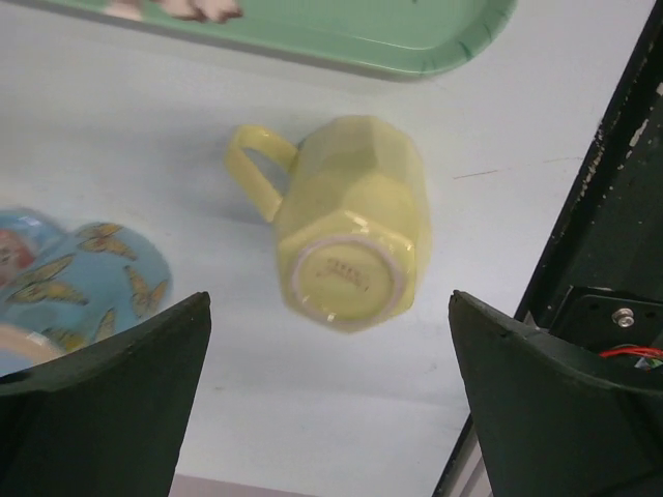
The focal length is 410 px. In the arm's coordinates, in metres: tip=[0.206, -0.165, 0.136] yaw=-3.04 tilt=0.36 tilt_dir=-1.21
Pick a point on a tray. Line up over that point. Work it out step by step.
Tray: at (406, 36)
Going straight down, the gripper lands at: (335, 268)
Gap right in the image ≈ 0.028 m
Gap up in the image ≈ 0.080 m
Image right, in the arm's axes = (cos(yaw), sin(yaw)) = (cos(-3.04), sin(-3.04)) = (-0.995, -0.101)
Image up, in the arm's axes = (-sin(yaw), cos(yaw)) = (0.101, -0.995)
Move = gap right · image right + gap up · image up = 0.028 · (-0.995, -0.101) + 0.080 · (0.101, -0.995) = (-0.020, -0.082) m
Goal = tip + move = (0.206, -0.165) + (-0.020, -0.082) = (0.186, -0.247) m
Length of the move = √((-0.020)² + (-0.082)²) = 0.084 m
Lined up before moving (within 0.02 m)? 0.084 ≥ 0.02, so no
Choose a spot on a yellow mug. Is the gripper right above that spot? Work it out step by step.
Yellow mug: at (350, 222)
Going straight down, the gripper lands at: (335, 268)
Gap right in the image ≈ 0.006 m
Gap up in the image ≈ 0.020 m
Image right, in the arm's axes = (cos(yaw), sin(yaw)) = (cos(-3.04), sin(-3.04)) = (-0.995, -0.101)
Image up, in the arm's axes = (-sin(yaw), cos(yaw)) = (0.101, -0.995)
Move = gap right · image right + gap up · image up = 0.006 · (-0.995, -0.101) + 0.020 · (0.101, -0.995) = (-0.004, -0.021) m
Goal = tip + move = (0.206, -0.165) + (-0.004, -0.021) = (0.202, -0.186) m
Length of the move = √((-0.004)² + (-0.021)²) = 0.021 m
Lined up (within 0.02 m)? 0.021 ≥ 0.02, so no
